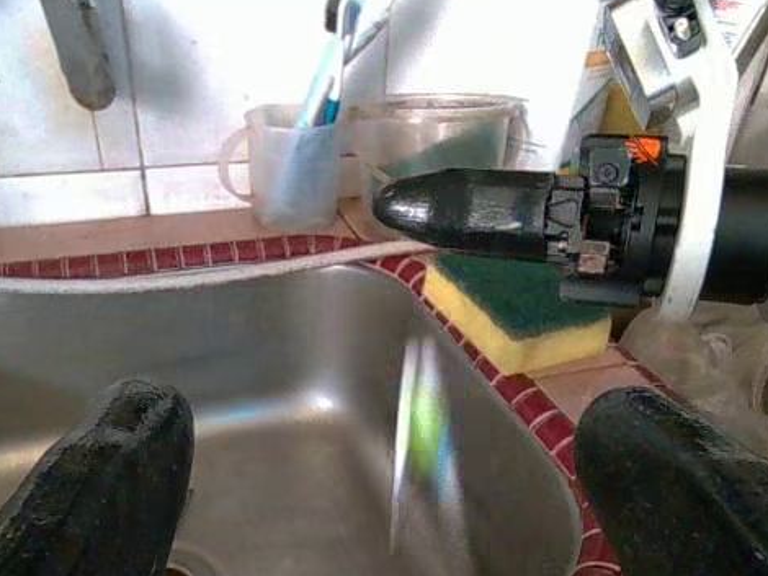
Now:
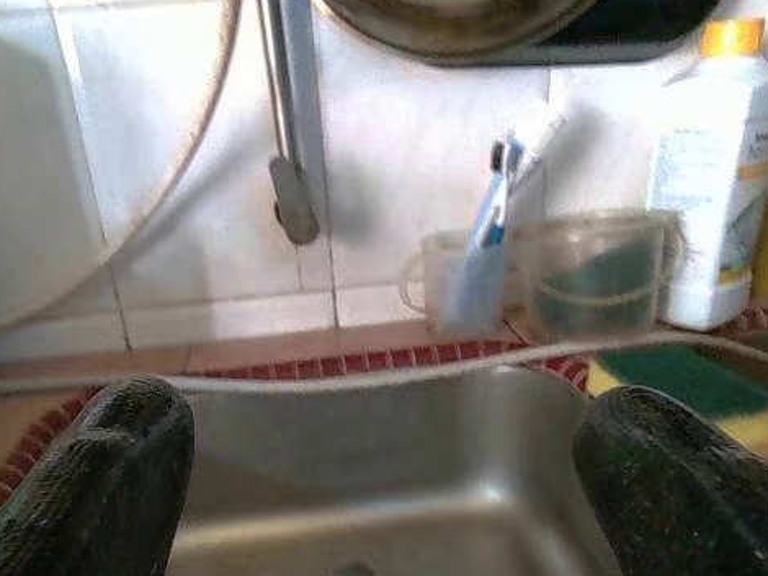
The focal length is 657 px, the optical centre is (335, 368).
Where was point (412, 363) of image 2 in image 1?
[234, 259]
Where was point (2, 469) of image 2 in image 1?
out of view
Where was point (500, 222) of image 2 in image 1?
[335, 96]
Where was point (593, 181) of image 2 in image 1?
[438, 54]
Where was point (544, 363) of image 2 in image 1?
[380, 262]
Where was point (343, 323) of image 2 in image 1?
[156, 210]
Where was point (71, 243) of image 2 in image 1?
out of view
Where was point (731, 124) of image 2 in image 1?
[585, 1]
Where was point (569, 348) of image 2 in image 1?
[406, 246]
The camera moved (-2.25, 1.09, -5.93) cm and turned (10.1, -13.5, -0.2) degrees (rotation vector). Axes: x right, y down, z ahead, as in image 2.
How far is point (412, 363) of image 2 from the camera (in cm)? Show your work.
In image 1: (234, 259)
Lens distortion: small
Corrected for the turn = (234, 259) rotated by (-10.1, 13.5, 0.2) degrees = (391, 377)
Disparity in x = 391 - 412 = -21 px
Pixels from centre = 391 - 335 = 56 px
Depth = (focal length * move right - pixels from centre * move ahead) / disparity = (657 * (-2.25) - 56 * (-5.93)) / (-21) = (-1478.25 - (-332.08)) / (-21) = -1146.17 / (-21) = 54.6 cm
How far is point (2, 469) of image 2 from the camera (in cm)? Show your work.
In image 1: out of view, so can't triangulate
Depth ≈ 43.4 cm
